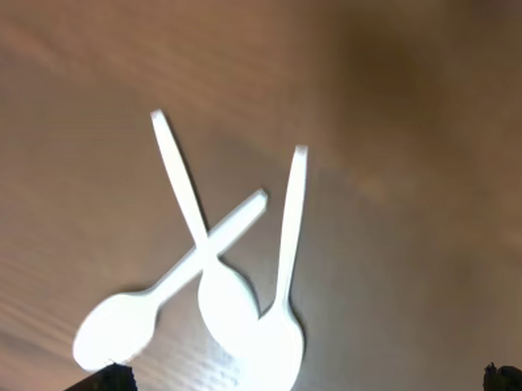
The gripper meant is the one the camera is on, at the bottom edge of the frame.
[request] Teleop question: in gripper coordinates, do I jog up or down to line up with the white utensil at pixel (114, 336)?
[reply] Down.
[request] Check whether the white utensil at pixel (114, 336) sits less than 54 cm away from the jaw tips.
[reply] Yes.
